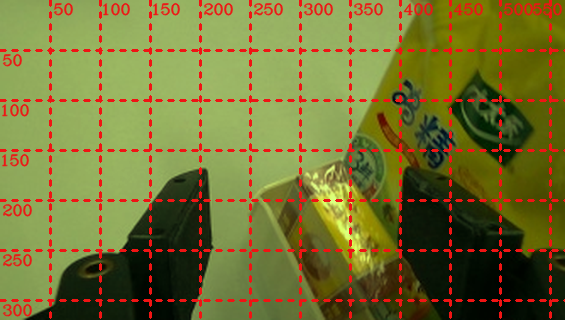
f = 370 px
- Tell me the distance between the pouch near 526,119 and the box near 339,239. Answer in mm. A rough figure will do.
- 85 mm
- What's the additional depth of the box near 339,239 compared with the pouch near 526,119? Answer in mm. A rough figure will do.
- 43 mm
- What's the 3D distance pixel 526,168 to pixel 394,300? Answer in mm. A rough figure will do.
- 91 mm
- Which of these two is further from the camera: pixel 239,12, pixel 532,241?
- Pixel 239,12
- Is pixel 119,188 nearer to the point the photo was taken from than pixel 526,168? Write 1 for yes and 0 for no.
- 0
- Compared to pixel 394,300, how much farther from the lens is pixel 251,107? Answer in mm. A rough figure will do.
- 158 mm
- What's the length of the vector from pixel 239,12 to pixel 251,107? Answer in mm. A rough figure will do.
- 136 mm
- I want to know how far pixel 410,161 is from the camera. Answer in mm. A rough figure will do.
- 182 mm
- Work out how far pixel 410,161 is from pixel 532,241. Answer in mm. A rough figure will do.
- 67 mm
